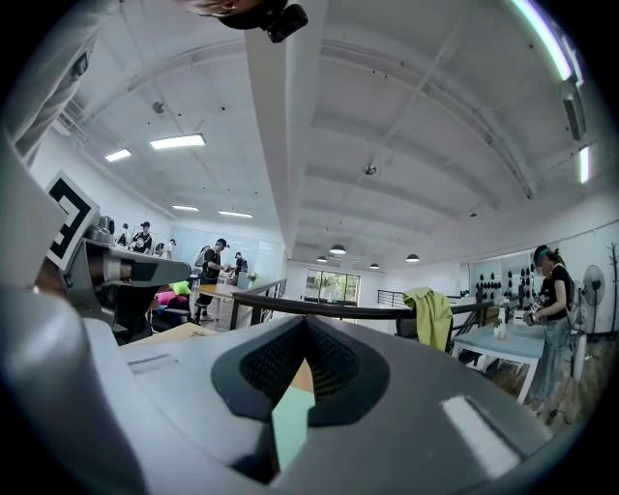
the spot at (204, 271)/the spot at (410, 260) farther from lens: The spot at (410, 260)
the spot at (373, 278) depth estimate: 765 cm
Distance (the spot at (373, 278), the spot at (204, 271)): 783 cm
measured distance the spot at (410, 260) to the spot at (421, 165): 344 cm
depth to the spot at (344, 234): 643 cm
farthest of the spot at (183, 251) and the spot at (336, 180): The spot at (183, 251)
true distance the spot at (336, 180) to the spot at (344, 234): 334 cm
